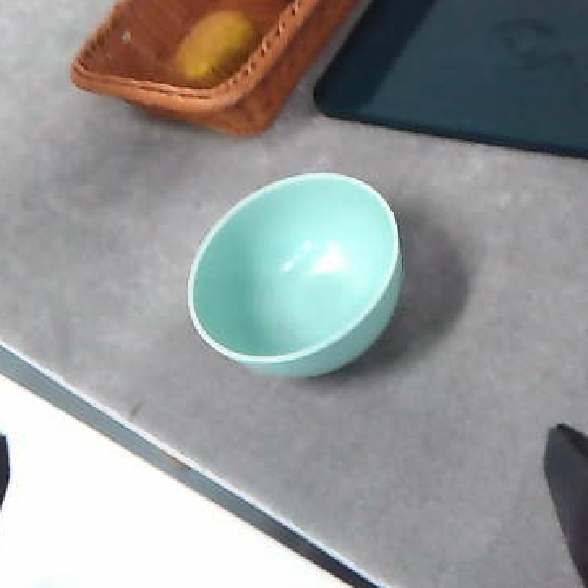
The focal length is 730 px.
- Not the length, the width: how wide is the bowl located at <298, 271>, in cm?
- around 11.5 cm
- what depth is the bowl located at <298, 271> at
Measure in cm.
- around 43.8 cm
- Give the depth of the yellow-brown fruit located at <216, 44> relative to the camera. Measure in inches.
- around 20.9 in
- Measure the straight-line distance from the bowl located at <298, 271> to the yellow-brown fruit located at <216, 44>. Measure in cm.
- around 19.8 cm
